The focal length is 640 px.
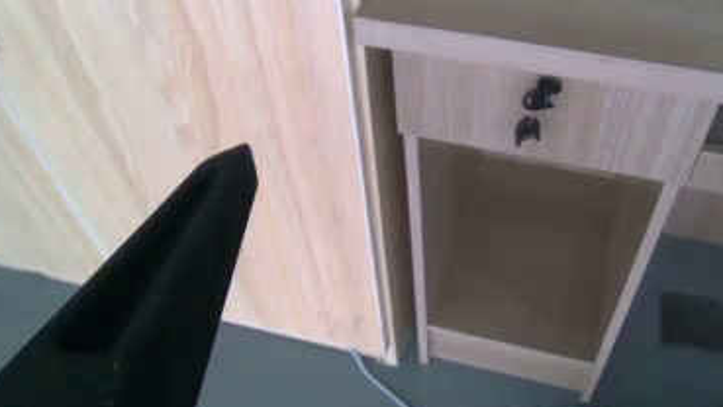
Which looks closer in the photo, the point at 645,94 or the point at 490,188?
the point at 645,94

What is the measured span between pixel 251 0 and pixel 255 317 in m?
0.620

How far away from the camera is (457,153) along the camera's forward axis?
3.017ft

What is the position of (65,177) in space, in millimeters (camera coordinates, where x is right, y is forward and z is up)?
(-394, 920, 36)

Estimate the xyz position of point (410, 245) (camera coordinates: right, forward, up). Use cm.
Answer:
(7.1, 89.9, -6.0)

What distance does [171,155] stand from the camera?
2.606ft

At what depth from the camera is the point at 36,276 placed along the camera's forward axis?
4.219 feet

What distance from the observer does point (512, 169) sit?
1.159 metres

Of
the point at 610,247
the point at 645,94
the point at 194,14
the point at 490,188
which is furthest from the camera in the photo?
the point at 490,188

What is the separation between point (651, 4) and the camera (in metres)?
0.533

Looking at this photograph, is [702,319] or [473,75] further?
[702,319]

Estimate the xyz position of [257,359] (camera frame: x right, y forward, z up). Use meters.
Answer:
(-0.172, 1.128, -0.266)

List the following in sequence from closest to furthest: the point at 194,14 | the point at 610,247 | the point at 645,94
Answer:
the point at 645,94 → the point at 194,14 → the point at 610,247

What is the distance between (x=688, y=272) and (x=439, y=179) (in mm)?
581

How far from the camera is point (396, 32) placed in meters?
0.543

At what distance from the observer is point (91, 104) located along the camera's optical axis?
2.527ft

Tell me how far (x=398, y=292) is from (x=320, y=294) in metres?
0.112

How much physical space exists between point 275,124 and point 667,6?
39.8 cm

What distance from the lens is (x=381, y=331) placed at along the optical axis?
965 mm

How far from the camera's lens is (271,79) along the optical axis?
637 millimetres

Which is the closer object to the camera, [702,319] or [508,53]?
[508,53]

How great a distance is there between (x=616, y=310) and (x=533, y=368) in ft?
0.817

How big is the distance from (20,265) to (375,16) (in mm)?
961
